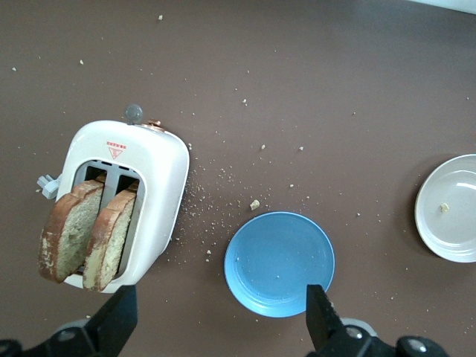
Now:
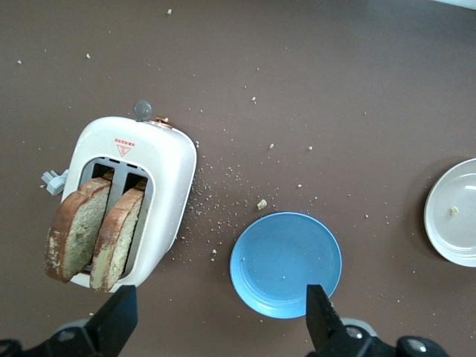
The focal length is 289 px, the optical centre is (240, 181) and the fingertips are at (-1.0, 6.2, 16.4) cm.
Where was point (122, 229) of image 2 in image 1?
[114, 230]
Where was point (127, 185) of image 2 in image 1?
[120, 187]
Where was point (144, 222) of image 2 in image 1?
[137, 223]
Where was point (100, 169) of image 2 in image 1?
[93, 171]
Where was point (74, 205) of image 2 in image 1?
[66, 207]
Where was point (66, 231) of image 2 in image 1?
[59, 232]
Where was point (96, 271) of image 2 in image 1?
[88, 270]
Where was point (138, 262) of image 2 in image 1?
[132, 262]
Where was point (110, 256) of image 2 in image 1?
[102, 255]
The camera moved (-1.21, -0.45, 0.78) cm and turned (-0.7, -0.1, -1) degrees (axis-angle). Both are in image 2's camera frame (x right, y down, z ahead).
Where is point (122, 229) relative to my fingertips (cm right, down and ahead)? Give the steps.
In image 1: (114, 230)
Lens distortion: small
Corrected for the turn = (114, 230) rotated by (0.7, 0.1, 1) degrees = (114, 224)
Shift in x = 114 - 122 = -8 px, too small to triangulate
Depth ≈ 29.7 cm
Right of the camera = (x - centre x) · depth / focal length = (122 - 240) · 29.7 / 289 = -12.1 cm
Down from the camera = (y - centre y) · depth / focal length = (229 - 181) · 29.7 / 289 = 4.9 cm
Offset = (right, down, depth) - fingertips = (-12.1, 4.9, 29.7) - (-1.0, 6.2, 16.4) = (-11.1, -1.3, 13.3) cm
Between the fingers? no
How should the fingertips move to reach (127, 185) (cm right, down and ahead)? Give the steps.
In image 1: (120, 187)
Lens distortion: small
Corrected for the turn = (120, 187) rotated by (0.7, 0.1, 1) degrees = (121, 181)
Shift in x = 121 - 127 = -6 px, too small to triangulate
Depth ≈ 35.5 cm
Right of the camera = (x - centre x) · depth / focal length = (127 - 240) · 35.5 / 289 = -13.9 cm
Down from the camera = (y - centre y) · depth / focal length = (185 - 181) · 35.5 / 289 = 0.5 cm
Offset = (right, down, depth) - fingertips = (-13.9, 0.5, 35.5) - (-1.0, 6.2, 16.4) = (-12.9, -5.7, 19.1) cm
Between the fingers? no
